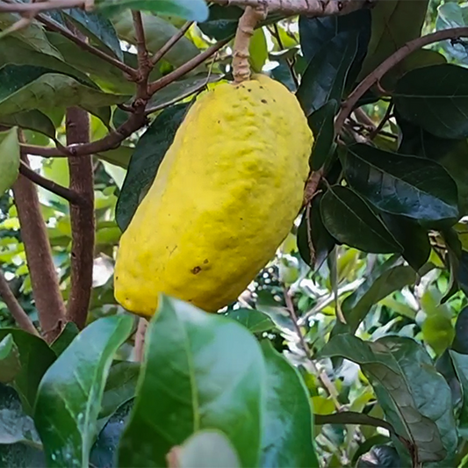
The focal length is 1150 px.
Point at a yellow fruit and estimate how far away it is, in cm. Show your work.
Location: (218, 198)
Edges: (146, 314), (286, 90)
Span in the image = √((286 − 146)² + (314 − 90)²) = 264 px
Physical span ≈ 17.4 cm
Distance = focal length × physical span / span in the image = 1150 × 17.4 / 264 = 75.8 cm
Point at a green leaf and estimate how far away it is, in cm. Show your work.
Location: (406, 391)
Edges: (349, 334), (455, 452)
Span in the image = √((455 − 349)² + (452 − 334)²) = 159 px
Physical span ≈ 11.5 cm
Distance = focal length × physical span / span in the image = 1150 × 11.5 / 159 = 83.2 cm
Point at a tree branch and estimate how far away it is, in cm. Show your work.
Location: (80, 219)
Edges: (80, 109), (80, 328)
Span in the image = 328 − 109 = 219 px
Physical span ≈ 22.8 cm
Distance = focal length × physical span / span in the image = 1150 × 22.8 / 219 = 119.7 cm
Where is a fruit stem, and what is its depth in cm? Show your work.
Location: (245, 41)
Edges: (235, 82), (253, 7)
Span in the image = √((253 − 235)² + (82 − 7)²) = 77 px
Physical span ≈ 5.4 cm
Distance = focal length × physical span / span in the image = 1150 × 5.4 / 77 = 80.6 cm
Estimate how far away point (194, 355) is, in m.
0.544
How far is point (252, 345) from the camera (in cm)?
54.8
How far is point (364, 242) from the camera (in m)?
0.976
